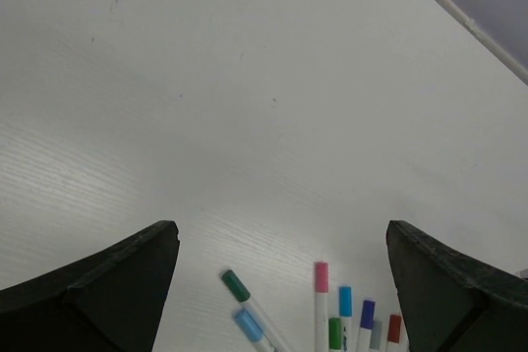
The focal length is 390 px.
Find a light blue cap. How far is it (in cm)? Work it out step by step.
Location: (242, 318)
Endpoints: (238, 312), (259, 340)
Size in the image = √((259 − 238)² + (340 − 312)²) = 35 px
Physical size ≈ 3.3 cm
Depth = focal length × physical size / size in the image = 390 × 3.3 / 35 = 36.8 cm
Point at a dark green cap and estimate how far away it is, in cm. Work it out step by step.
Location: (233, 283)
Endpoints: (224, 272), (246, 300)
Size in the image = √((246 − 224)² + (300 − 272)²) = 36 px
Physical size ≈ 3.3 cm
Depth = focal length × physical size / size in the image = 390 × 3.3 / 36 = 35.8 cm
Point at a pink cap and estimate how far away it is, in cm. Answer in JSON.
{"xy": [321, 265], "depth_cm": 40.0}
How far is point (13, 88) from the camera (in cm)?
28.6
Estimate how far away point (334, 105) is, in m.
0.433
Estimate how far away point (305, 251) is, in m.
0.396
